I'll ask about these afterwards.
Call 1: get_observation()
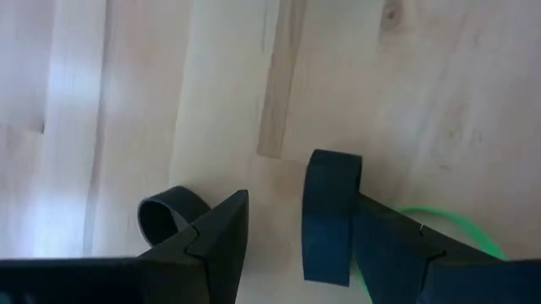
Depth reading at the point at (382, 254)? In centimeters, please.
7.7 cm

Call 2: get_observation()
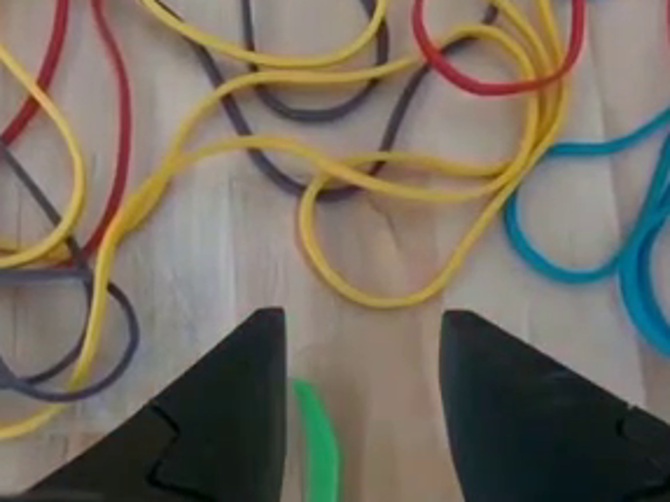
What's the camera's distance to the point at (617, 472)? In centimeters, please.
6.4 cm

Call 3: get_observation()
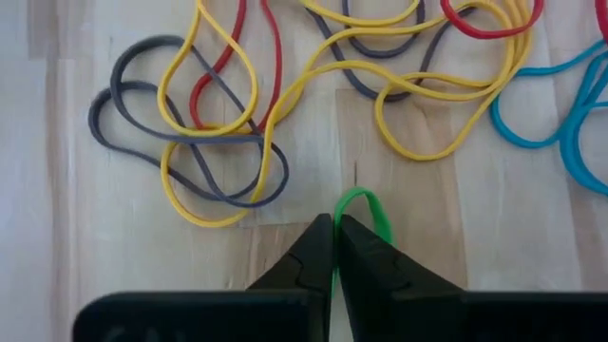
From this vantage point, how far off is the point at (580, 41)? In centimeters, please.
12.0 cm

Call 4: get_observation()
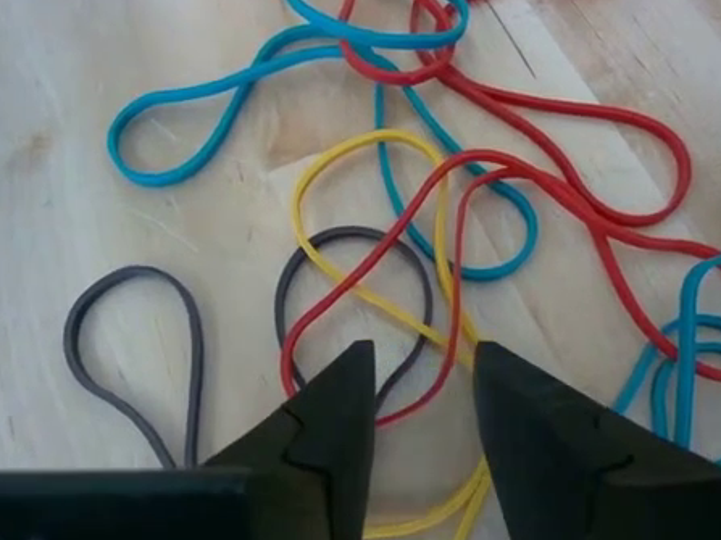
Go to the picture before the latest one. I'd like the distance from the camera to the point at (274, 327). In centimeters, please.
3.5 cm

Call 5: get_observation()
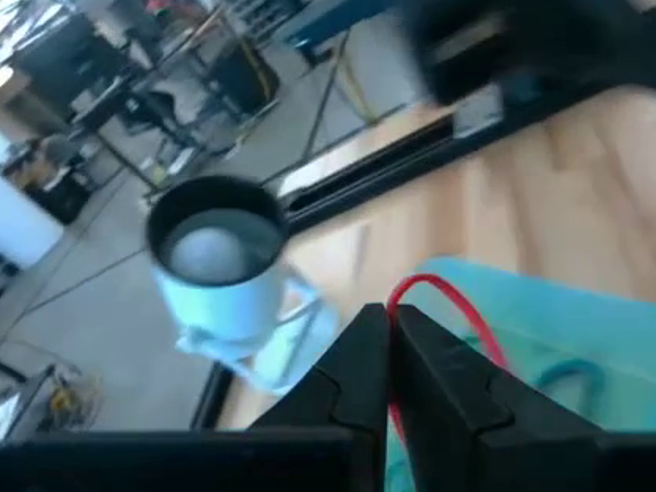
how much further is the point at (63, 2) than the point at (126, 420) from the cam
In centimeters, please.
160.7 cm

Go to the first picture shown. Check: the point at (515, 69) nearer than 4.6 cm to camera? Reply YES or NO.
NO

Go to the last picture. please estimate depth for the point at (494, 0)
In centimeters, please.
19.2 cm

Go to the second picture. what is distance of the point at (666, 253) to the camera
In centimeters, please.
17.2 cm

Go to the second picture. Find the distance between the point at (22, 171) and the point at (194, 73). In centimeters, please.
4.0 cm

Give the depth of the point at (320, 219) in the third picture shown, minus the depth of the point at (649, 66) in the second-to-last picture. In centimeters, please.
-4.2 cm

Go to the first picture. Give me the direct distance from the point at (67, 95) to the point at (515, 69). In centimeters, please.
21.3 cm

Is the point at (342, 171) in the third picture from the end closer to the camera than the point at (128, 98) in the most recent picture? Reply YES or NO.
YES

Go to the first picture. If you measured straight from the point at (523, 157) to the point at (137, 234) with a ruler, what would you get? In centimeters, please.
17.5 cm

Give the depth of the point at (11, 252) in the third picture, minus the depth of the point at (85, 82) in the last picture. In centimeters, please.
-374.9 cm

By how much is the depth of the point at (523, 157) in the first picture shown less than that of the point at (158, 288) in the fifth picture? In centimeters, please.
299.9 cm

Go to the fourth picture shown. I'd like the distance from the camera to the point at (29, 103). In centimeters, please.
14.4 cm

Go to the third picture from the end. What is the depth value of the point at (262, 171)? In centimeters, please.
10.2 cm

